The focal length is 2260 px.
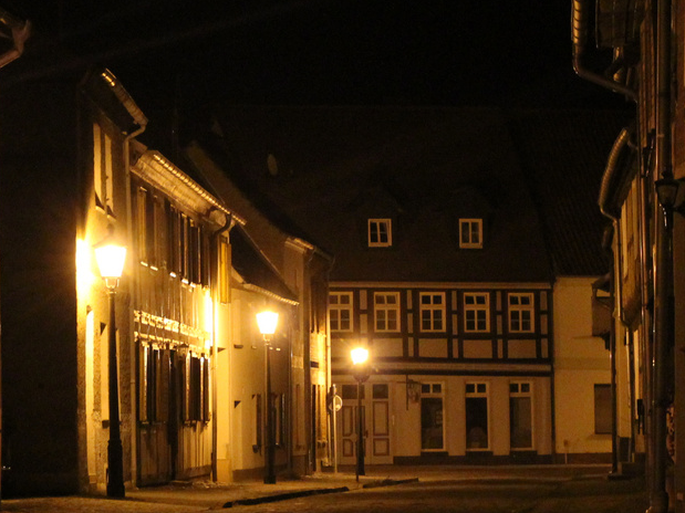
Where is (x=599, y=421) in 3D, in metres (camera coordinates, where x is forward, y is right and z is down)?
(73.68, 8.24, 5.33)

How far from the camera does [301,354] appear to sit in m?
61.4

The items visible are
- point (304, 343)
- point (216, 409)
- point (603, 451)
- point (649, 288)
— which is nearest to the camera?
point (649, 288)

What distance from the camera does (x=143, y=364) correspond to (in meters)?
38.0

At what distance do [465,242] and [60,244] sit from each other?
43849mm

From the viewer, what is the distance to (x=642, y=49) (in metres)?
23.0

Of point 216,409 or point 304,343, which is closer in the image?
point 216,409

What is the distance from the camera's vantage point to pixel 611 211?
149 feet

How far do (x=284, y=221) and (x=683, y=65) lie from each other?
1658 inches

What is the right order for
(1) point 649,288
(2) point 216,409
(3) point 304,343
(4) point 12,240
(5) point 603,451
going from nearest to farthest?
(1) point 649,288, (4) point 12,240, (2) point 216,409, (3) point 304,343, (5) point 603,451

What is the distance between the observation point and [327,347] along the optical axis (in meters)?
69.0

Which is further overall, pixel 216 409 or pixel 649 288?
pixel 216 409

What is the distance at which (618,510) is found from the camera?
1079 inches

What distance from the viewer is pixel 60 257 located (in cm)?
3229

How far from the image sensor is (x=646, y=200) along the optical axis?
20.6 m

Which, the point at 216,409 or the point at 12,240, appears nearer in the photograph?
the point at 12,240

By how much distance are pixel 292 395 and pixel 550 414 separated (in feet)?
56.2

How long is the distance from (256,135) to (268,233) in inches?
816

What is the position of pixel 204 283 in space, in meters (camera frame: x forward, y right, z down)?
(46.89, -2.87, 0.56)

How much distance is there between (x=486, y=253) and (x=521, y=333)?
2927 mm

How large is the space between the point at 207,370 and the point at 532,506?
1659 cm

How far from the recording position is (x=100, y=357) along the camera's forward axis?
34.2 metres

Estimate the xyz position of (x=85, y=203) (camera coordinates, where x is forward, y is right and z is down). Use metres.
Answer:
(32.87, -3.75, -0.77)
